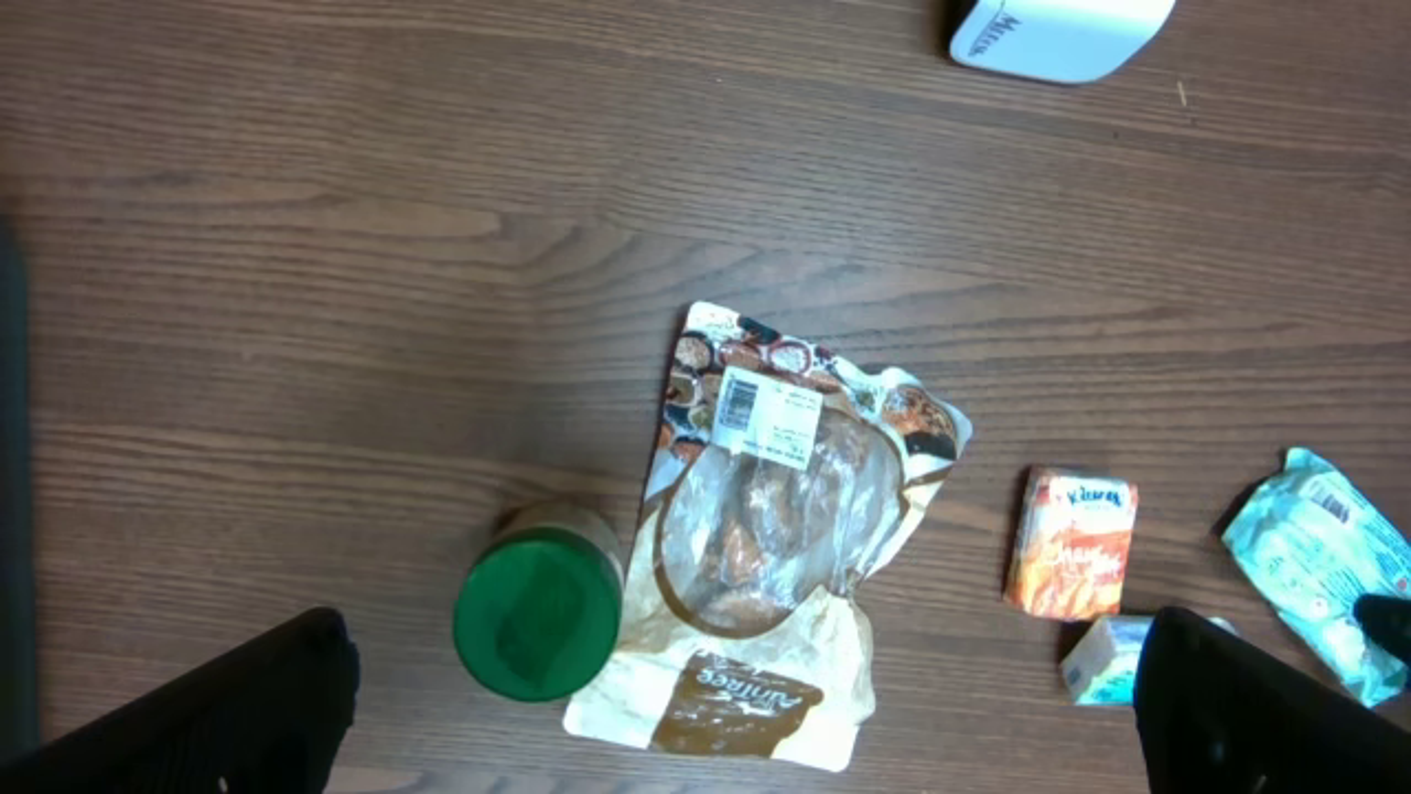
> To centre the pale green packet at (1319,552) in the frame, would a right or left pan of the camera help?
right
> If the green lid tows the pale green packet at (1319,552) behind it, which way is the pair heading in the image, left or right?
left
